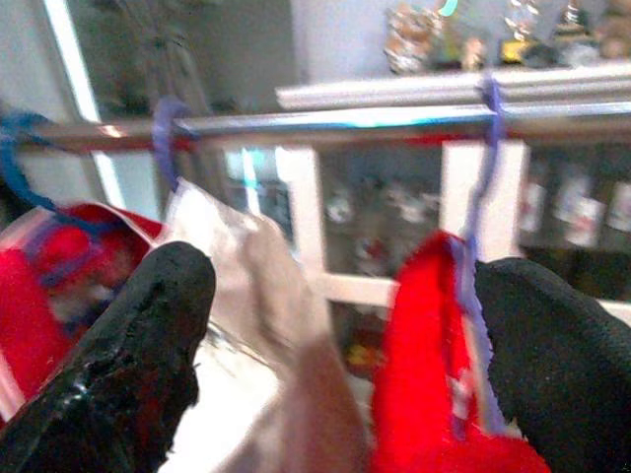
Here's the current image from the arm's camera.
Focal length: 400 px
So how far away from us is the point at (143, 238) in this picture? That's 36.1 cm.
Estimate the distance between the camera and the purple hook at pixel (494, 126). About 17.4 cm.
How far away does the point at (421, 66) sit from the point where this was shot? 89.0 cm or so.
Say how far the point at (431, 56) is from the point at (557, 191). My estimate is 40.8 cm.
Looking at this photo, what's the depth of the point at (571, 366)? 6.8 cm.
